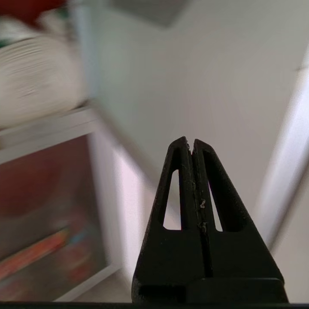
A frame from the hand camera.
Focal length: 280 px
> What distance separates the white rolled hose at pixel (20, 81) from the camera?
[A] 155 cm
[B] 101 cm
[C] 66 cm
C
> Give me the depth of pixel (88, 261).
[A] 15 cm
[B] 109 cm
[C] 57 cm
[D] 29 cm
B
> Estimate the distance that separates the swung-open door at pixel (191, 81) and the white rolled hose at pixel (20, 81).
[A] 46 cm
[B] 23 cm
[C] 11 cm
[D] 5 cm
A
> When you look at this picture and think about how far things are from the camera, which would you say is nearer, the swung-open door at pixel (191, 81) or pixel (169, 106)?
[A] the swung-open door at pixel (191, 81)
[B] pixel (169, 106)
A
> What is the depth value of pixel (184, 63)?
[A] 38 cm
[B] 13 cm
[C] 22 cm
A
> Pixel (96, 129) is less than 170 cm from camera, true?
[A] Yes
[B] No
A
